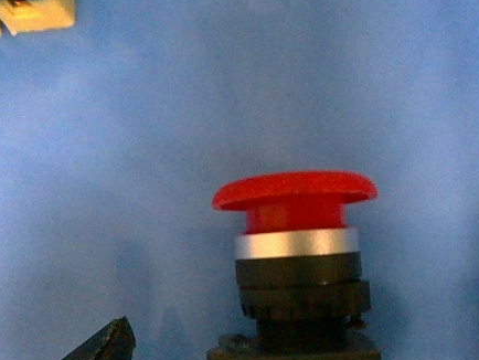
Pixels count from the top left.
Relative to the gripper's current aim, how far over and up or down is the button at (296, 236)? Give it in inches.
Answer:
0.1 in to the left, 0.8 in up
